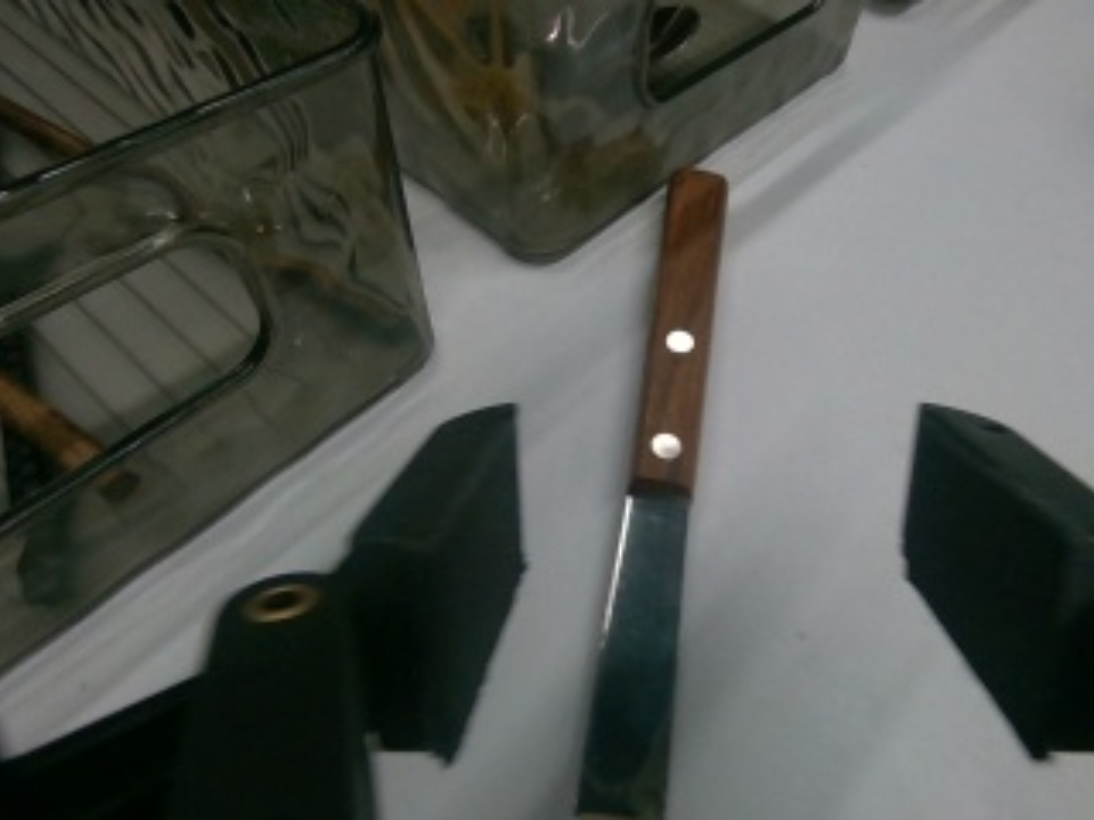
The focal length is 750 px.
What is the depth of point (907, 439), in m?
0.171
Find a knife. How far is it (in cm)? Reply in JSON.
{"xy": [630, 708], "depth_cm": 12.9}
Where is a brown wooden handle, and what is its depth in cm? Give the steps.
Location: (678, 350)
Opposite edges: (649, 327), (710, 335)
Apparent size = √((710 − 649)² + (335 − 327)²) = 62 px
Real size ≈ 1.4 cm
Distance = focal length × real size / apparent size = 750 × 1.4 / 62 = 16.9 cm
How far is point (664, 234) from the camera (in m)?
0.187
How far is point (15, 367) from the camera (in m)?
0.153
